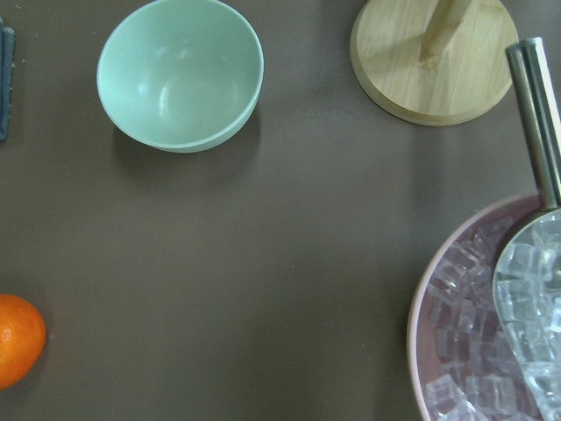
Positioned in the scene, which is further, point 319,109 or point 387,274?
point 319,109

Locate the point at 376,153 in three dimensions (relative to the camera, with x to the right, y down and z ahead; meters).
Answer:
(0.084, -0.049, 0.361)

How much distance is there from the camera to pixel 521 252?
0.244 metres

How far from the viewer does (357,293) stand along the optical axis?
33.6cm

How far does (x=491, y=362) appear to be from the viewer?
26.8cm

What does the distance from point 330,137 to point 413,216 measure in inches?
3.95

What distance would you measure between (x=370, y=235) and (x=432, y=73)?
0.512ft

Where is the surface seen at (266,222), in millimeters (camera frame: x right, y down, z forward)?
(-14, 11, 353)

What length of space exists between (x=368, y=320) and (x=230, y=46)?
26.2 cm

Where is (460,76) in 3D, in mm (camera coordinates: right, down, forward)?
(159, -117, 359)

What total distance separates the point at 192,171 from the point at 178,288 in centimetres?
10.4

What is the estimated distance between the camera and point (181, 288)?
0.345 meters

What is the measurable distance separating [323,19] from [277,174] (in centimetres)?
16.2

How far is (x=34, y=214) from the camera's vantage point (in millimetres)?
366

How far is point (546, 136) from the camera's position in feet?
0.737

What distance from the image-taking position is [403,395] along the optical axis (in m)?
0.316

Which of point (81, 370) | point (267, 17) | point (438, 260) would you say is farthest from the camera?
point (267, 17)

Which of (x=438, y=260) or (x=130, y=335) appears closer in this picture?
(x=438, y=260)

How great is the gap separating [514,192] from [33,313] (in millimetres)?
412

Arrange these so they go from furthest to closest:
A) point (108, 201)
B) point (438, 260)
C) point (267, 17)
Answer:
point (267, 17), point (108, 201), point (438, 260)

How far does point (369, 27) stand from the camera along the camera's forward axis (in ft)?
1.230

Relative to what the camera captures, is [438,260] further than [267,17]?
No

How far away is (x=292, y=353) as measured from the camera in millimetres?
329
